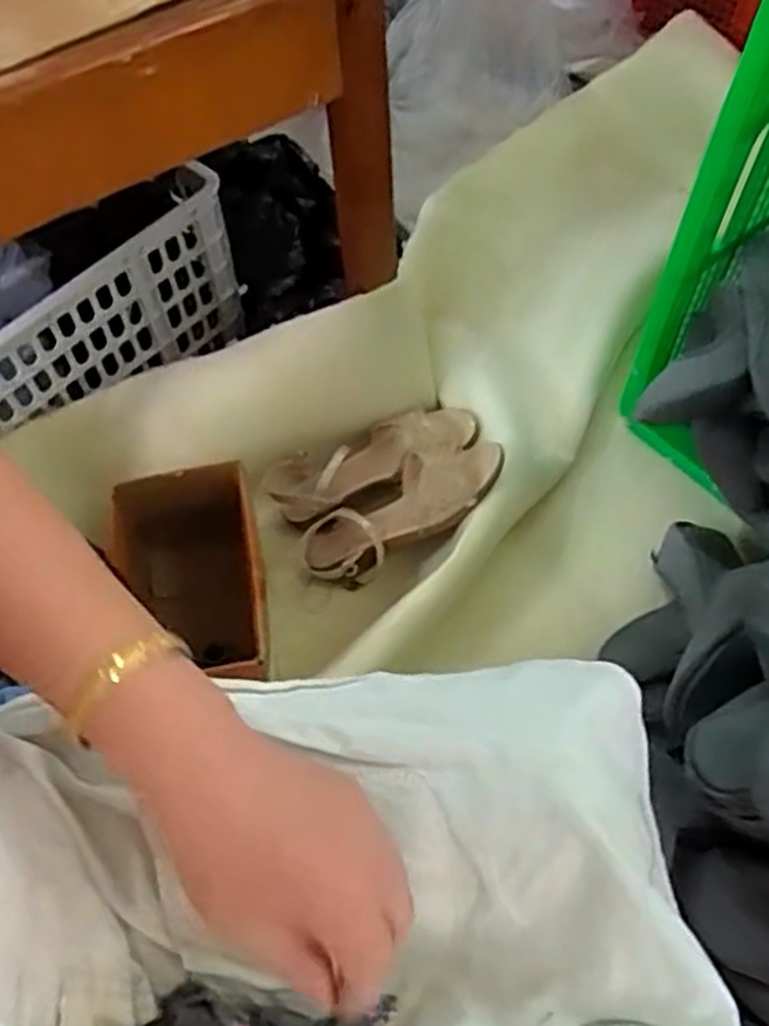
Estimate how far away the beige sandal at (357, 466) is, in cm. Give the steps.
Opposite edges: (273, 500), (472, 412)
Real span ≈ 25.3 cm
Span in pixels = √((472 - 273)² + (500 - 412)²) = 218 px
Focal length ≈ 840 px
Depth = focal length · real span / span in pixels = 840 · 25.3 / 218 = 97.5 cm
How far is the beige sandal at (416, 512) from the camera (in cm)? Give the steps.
Opposite edges: (304, 565), (504, 456)
Real span ≈ 25.3 cm
Span in pixels = √((504 - 304)² + (565 - 456)²) = 228 px
Depth = focal length · real span / span in pixels = 840 · 25.3 / 228 = 93.2 cm
